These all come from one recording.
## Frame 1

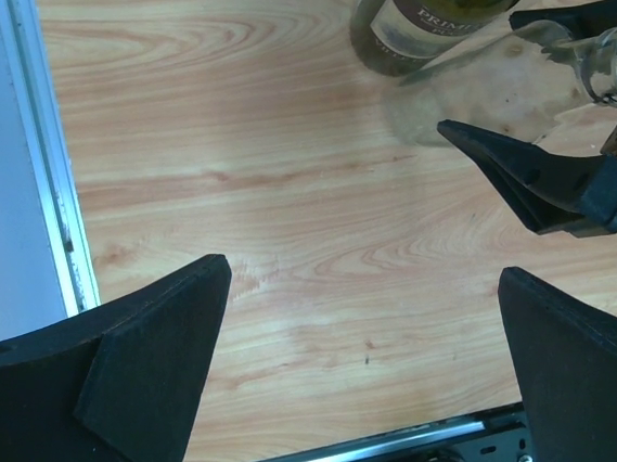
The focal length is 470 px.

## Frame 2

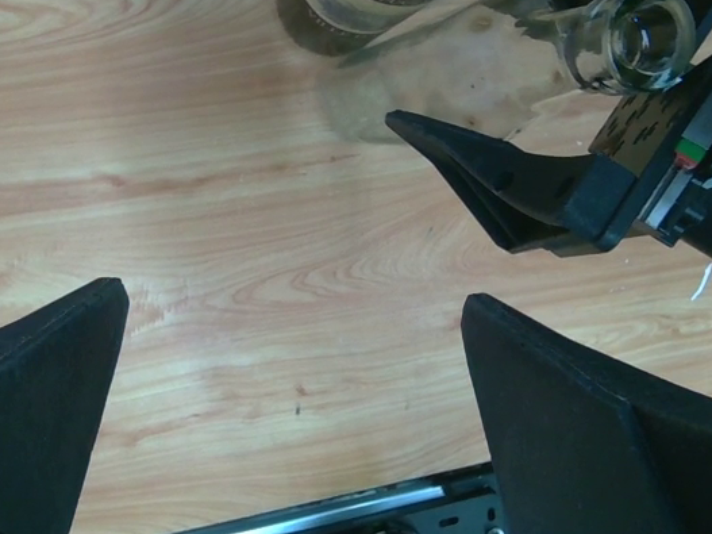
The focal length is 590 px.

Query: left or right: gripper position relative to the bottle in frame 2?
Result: Left.
